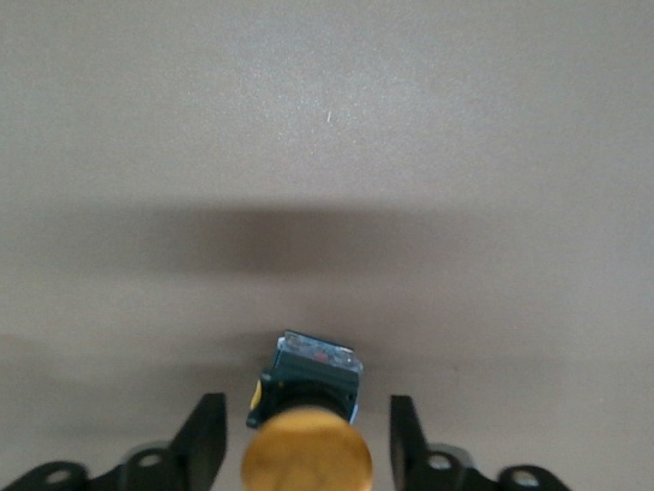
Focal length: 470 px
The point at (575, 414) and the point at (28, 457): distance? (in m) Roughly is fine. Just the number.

0.26

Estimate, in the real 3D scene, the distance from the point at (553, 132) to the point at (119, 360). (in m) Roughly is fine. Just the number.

0.21

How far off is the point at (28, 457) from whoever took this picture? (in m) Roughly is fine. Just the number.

0.21

